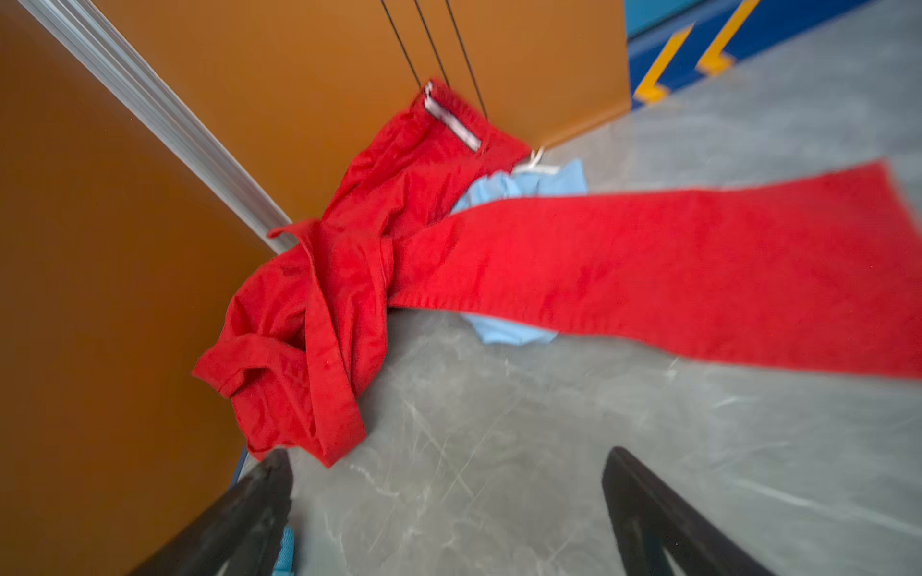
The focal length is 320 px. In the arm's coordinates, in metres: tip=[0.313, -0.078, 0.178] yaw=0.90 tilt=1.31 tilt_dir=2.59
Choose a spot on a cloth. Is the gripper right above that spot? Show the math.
Cloth: at (776, 274)
Where the gripper would land: (556, 564)
Gap right in the image ≈ 0.200 m
Gap up in the image ≈ 0.142 m
Image right, in the arm's axes = (cos(yaw), sin(yaw)) = (cos(0.90), sin(0.90)) = (0.622, 0.783)
Image up, in the arm's axes = (-sin(yaw), cos(yaw)) = (-0.783, 0.622)
Move = gap right * image right + gap up * image up = 0.200 * (0.622, 0.783) + 0.142 * (-0.783, 0.622) = (0.013, 0.245) m
Goal = tip + move = (0.313, -0.078) + (0.013, 0.245) = (0.326, 0.167) m
Length of the move = sqrt(0.013^2 + 0.245^2) = 0.245 m
Lined up (within 0.02 m)? 0.245 >= 0.02, so no
